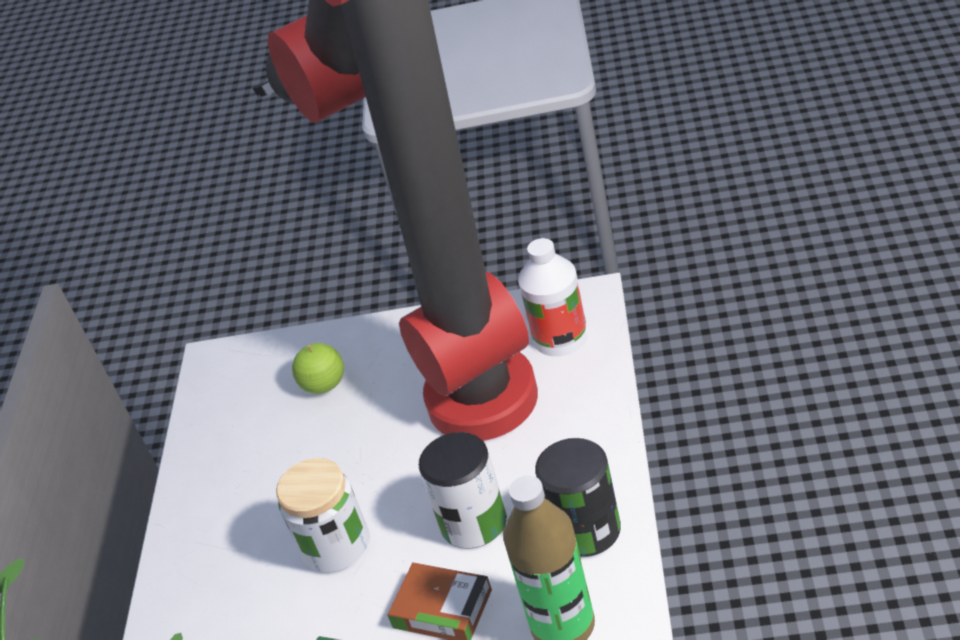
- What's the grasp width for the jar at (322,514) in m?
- I'd say 0.08 m.
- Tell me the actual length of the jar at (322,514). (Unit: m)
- around 0.12 m
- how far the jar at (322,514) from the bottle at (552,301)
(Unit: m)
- Roughly 0.37 m in a straight line.
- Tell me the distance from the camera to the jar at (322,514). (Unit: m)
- Close to 1.40 m.
